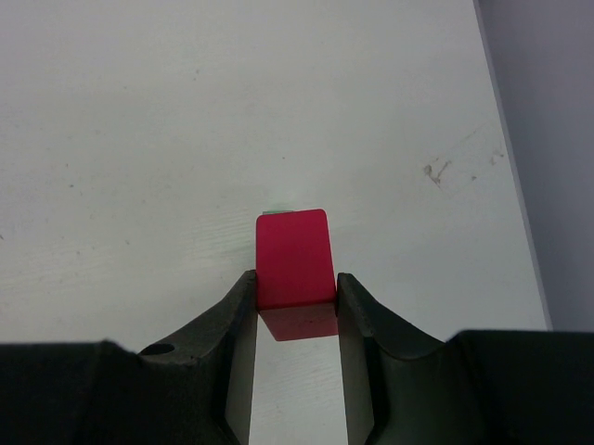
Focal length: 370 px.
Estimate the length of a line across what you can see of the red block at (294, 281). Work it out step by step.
Physical size ≈ 5.7 cm
Endpoints: (287, 212), (300, 337)
Size in pixels = √((300 - 287)² + (337 - 212)²) = 126 px
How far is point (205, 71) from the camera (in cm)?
36.5
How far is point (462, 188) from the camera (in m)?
0.399
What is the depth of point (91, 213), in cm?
33.5
